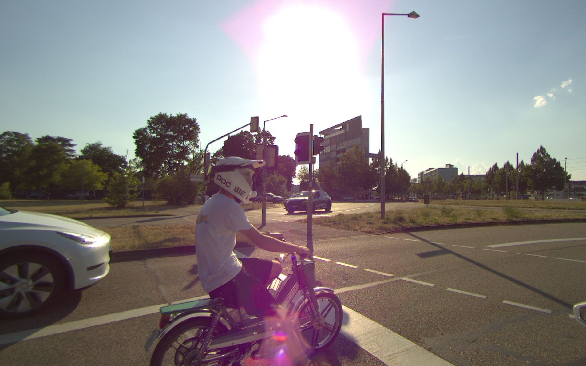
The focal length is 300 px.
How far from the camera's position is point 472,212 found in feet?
52.7

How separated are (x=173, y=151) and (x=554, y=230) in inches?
3074

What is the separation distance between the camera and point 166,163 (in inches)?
3090

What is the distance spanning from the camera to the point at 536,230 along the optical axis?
10.6 meters

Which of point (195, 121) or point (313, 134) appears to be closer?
point (313, 134)

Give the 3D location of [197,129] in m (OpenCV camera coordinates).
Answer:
(-23.00, -12.36, 73.40)

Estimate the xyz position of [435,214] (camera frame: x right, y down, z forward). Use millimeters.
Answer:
(7062, 1476, 14946)

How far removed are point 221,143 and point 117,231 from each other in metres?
64.0

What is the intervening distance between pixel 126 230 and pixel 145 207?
56.7 feet

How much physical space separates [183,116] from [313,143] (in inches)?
2744

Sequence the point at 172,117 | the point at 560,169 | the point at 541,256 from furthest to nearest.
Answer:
the point at 560,169, the point at 172,117, the point at 541,256

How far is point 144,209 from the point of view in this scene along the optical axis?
2224cm

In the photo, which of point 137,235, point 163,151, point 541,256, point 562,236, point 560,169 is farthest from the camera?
point 560,169

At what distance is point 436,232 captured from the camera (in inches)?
399

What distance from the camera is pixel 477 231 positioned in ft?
34.4

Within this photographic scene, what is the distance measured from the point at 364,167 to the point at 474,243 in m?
63.9

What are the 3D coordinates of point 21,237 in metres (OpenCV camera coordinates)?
(-2.97, 0.58, 3.32)

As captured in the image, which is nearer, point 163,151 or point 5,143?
point 163,151

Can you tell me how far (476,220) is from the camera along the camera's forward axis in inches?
512

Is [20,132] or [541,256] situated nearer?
[541,256]

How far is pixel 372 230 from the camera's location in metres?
10.2

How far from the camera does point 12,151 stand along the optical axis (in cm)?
7164

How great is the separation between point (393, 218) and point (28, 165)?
3246 inches
